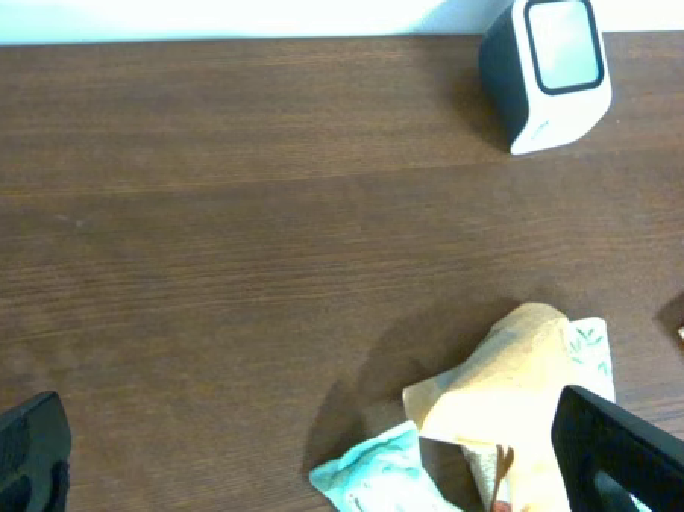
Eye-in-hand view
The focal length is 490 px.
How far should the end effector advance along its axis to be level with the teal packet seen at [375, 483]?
152 millimeters
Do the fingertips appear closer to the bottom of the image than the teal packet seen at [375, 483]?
no
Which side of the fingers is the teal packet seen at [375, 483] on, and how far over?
41 millimeters right
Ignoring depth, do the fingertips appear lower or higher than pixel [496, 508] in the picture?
higher
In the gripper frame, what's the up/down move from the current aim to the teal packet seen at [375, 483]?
215 millimeters down
